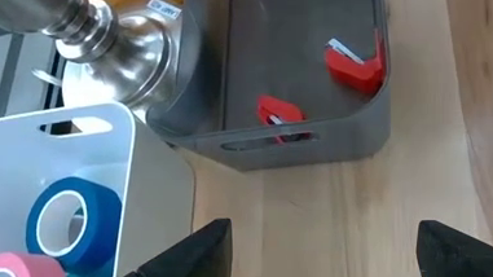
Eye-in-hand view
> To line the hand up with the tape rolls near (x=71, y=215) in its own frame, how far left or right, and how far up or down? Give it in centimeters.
Left: 15.6 cm / down: 6.4 cm.
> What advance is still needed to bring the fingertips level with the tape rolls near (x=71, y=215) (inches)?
Approx. 6.0 in.
